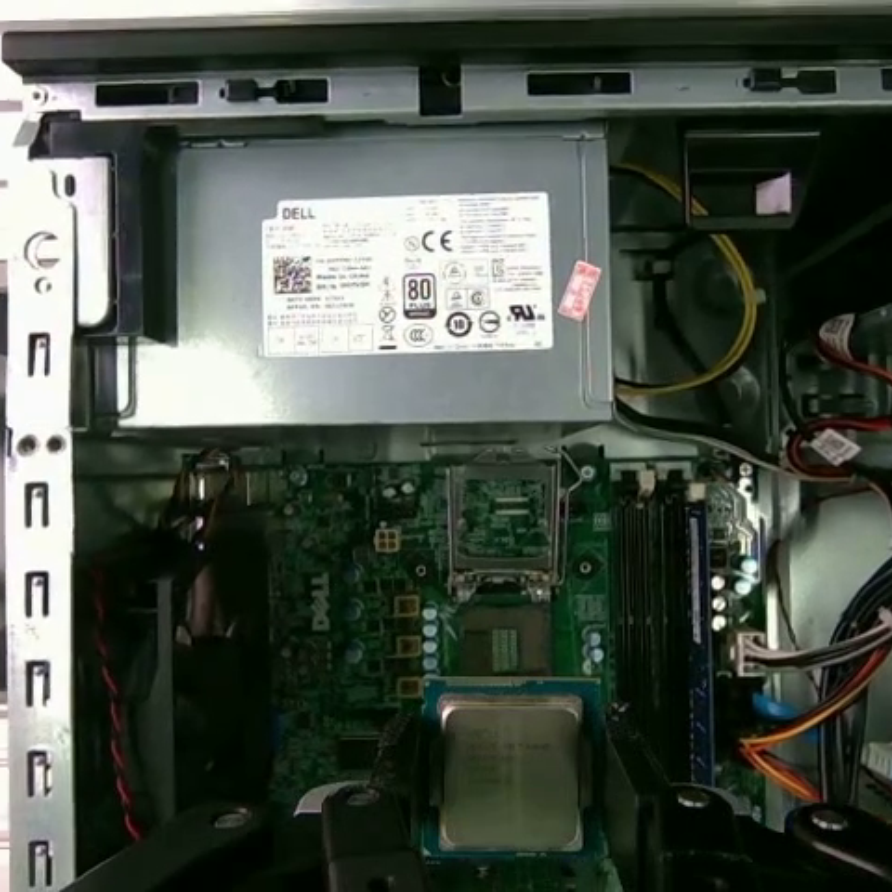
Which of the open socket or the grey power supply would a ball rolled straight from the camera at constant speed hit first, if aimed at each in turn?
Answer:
The grey power supply.
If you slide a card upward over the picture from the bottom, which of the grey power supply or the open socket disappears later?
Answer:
The grey power supply.
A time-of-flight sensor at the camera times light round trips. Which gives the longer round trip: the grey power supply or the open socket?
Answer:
The open socket.
